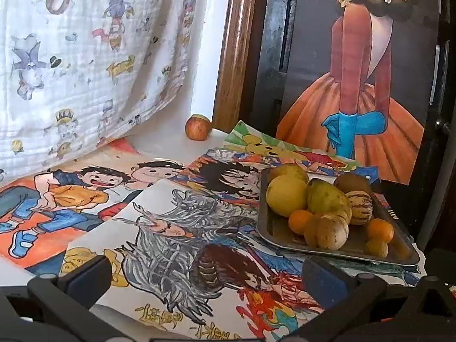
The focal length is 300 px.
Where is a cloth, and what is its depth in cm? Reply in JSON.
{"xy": [39, 32], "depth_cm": 26.8}
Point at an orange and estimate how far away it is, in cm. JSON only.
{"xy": [380, 229], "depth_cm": 32.4}
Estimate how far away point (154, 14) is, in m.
0.467
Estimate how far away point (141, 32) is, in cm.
45.3
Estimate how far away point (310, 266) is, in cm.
12.3
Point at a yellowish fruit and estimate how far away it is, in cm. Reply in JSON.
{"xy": [285, 192], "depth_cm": 36.4}
